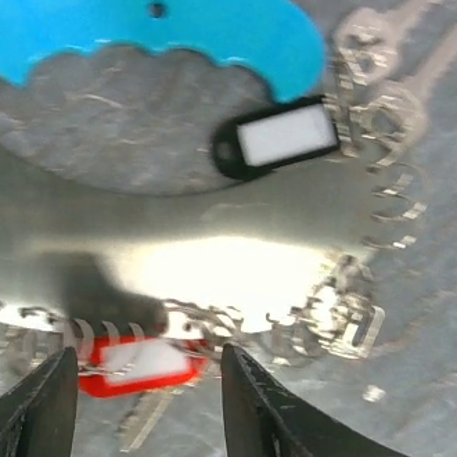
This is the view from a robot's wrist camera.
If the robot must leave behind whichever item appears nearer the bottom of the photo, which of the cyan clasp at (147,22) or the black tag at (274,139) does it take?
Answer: the cyan clasp
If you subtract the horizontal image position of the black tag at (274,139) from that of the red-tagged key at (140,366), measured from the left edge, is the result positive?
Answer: no
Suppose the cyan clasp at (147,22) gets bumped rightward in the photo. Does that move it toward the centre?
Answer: yes
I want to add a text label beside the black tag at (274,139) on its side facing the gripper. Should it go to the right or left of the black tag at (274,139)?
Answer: left
